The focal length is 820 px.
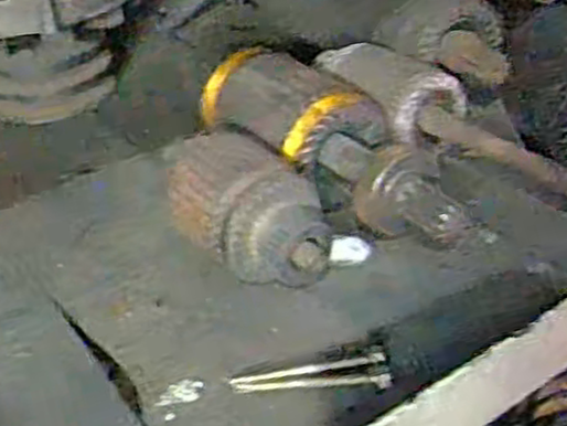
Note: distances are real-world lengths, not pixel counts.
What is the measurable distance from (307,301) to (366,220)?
0.044 meters

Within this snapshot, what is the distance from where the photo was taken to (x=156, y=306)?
0.369 m

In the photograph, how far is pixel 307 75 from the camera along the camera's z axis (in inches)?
16.13

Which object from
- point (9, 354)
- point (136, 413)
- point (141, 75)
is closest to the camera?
point (136, 413)

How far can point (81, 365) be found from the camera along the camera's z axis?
343 mm

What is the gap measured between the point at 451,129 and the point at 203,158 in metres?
0.136

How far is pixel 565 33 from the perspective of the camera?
45.2 centimetres

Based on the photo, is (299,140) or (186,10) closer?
(299,140)

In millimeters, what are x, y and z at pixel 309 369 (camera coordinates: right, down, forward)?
(10, 60, 322)

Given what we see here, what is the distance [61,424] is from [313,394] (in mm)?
95

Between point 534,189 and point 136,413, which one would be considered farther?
point 534,189

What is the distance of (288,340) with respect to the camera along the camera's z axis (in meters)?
0.341

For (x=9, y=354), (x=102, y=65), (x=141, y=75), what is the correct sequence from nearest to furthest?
1. (x=9, y=354)
2. (x=102, y=65)
3. (x=141, y=75)

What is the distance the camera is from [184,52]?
1.997ft

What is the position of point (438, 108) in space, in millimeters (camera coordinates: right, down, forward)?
(80, -54, 417)

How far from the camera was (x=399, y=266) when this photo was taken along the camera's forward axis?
373mm

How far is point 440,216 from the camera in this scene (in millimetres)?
339

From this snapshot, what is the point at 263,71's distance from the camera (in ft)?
1.338

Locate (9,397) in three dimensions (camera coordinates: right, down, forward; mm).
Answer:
(-106, 71, 335)

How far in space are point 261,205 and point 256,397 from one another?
7.7cm

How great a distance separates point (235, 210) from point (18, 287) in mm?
117

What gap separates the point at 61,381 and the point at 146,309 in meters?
0.047

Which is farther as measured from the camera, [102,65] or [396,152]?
[102,65]
